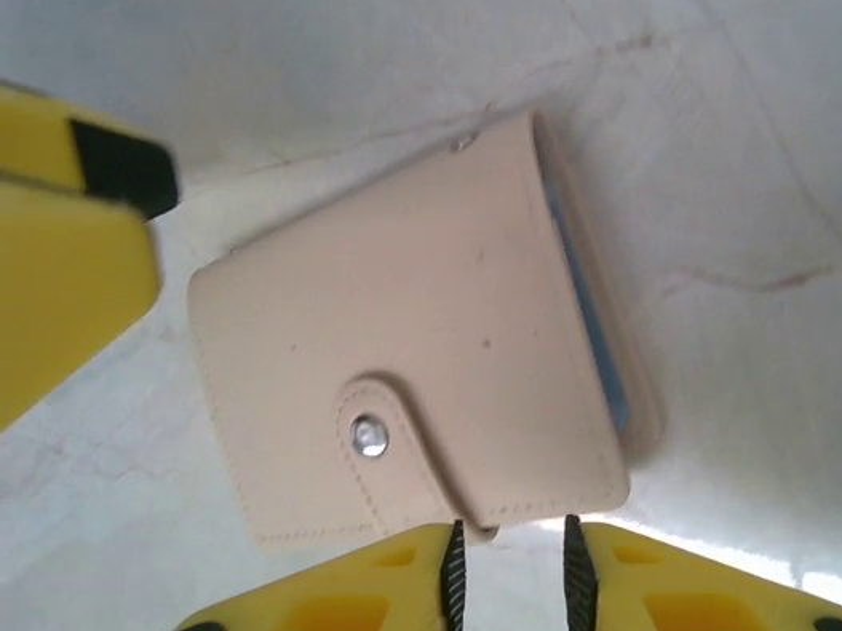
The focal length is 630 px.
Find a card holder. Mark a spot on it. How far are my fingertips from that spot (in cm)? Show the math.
Where the fingertips would meet: at (513, 555), depth ≈ 9.3 cm
Card holder: at (417, 355), depth ≈ 13.4 cm
Ahead = object depth − fingertip depth = 13.4 − 9.3 = 4.1 cm
Right of the fingertips ≈ -2.0 cm
Down from the fingertips ≈ -2.7 cm
Straight-line distance = √(ahead² + right² + down²) = √(4.1² + (-2.0)² + (-2.7)²) = 5.3 cm
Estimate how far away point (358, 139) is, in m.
0.154
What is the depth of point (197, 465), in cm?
19.3
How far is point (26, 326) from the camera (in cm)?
8.0
